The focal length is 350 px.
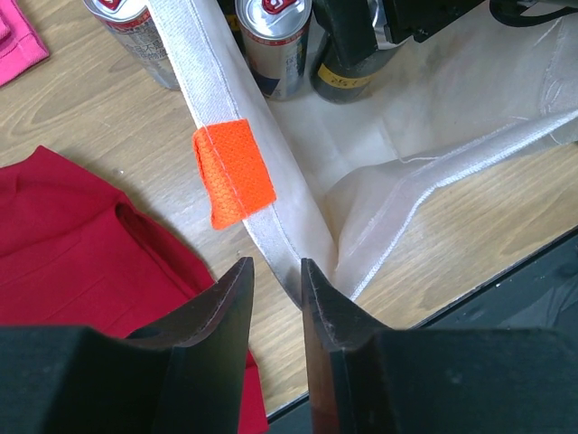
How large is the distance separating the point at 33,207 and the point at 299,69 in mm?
287

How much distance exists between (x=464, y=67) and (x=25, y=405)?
0.269 metres

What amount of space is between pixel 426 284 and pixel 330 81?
0.232 m

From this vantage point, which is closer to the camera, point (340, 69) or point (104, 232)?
point (340, 69)

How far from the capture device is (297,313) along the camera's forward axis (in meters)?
0.377

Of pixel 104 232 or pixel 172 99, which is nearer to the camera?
pixel 104 232

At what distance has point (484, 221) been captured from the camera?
0.381 m

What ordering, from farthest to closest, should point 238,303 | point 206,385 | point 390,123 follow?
point 390,123, point 238,303, point 206,385

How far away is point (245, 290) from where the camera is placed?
0.398 ft

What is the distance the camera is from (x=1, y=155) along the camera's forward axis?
1.185 ft

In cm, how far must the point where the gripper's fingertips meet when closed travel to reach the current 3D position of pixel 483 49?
18.3

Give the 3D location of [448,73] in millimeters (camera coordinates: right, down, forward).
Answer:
(112, -105, 251)

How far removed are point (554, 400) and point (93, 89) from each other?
0.430 metres

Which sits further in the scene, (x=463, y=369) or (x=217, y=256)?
(x=217, y=256)

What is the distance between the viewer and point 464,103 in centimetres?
23.2

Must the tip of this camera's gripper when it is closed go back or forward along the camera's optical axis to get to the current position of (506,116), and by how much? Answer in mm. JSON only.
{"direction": "forward", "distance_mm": 42}

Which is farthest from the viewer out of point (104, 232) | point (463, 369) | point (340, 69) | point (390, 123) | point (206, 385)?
point (390, 123)

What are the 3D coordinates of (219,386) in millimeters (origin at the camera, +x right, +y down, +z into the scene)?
(-17, 38, 82)

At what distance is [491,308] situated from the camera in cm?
38.5

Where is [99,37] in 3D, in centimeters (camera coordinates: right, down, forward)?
(-19.8, -18.9, 36.0)

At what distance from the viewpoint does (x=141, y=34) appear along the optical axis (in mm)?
249

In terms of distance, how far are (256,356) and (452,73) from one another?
1.044 ft

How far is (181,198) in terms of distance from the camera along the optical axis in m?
0.369

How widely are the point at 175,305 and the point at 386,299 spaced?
0.218 meters

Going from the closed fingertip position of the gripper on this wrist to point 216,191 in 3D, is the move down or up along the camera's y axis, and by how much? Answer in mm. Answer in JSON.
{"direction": "up", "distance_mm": 30}

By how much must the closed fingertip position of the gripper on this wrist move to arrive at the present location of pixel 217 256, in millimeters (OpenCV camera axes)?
(-72, 18, 223)

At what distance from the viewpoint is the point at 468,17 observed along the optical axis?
22.2cm
